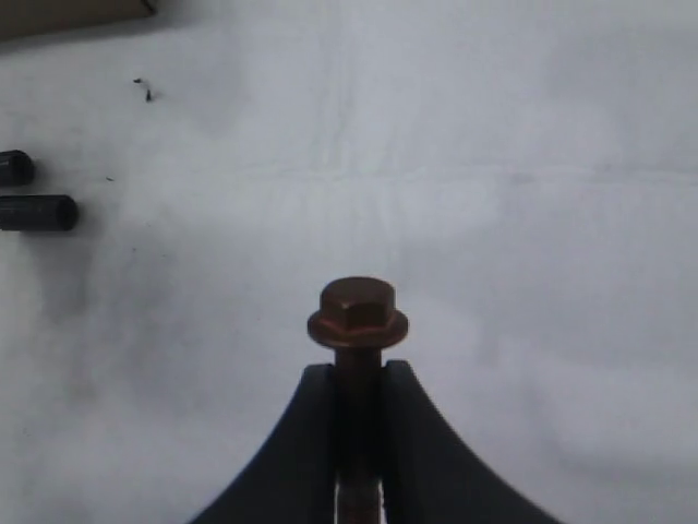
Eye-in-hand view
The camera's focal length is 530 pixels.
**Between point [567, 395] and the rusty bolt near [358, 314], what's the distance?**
6.0 in

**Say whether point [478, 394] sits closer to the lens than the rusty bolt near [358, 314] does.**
no

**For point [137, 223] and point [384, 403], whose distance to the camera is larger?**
point [137, 223]

